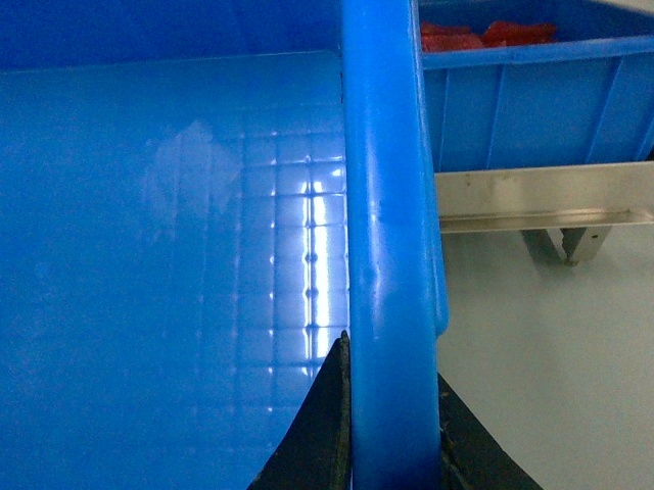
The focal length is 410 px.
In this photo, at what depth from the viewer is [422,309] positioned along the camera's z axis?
0.08m

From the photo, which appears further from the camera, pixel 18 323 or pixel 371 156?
pixel 18 323

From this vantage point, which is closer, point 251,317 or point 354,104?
point 354,104

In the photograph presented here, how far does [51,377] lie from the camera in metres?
0.23

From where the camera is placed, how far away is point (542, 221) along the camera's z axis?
617 mm

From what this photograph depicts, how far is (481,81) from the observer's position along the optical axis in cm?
47.4

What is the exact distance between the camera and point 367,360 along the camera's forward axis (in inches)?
2.93

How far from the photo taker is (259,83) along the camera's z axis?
276mm

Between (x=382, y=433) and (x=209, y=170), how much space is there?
0.757 feet

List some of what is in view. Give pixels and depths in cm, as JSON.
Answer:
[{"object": "steel rail", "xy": [542, 199], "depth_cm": 58.7}]

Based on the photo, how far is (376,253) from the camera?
3.17 inches

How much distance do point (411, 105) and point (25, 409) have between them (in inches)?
10.56

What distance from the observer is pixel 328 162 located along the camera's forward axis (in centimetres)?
26.3

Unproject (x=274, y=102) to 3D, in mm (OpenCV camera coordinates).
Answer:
(-41, -101, 273)

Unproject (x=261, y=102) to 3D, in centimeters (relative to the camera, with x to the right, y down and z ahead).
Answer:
(-5.0, -10.1, 27.4)

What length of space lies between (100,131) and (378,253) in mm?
270

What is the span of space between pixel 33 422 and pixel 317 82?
0.27 metres

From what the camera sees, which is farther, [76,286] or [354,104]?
[76,286]
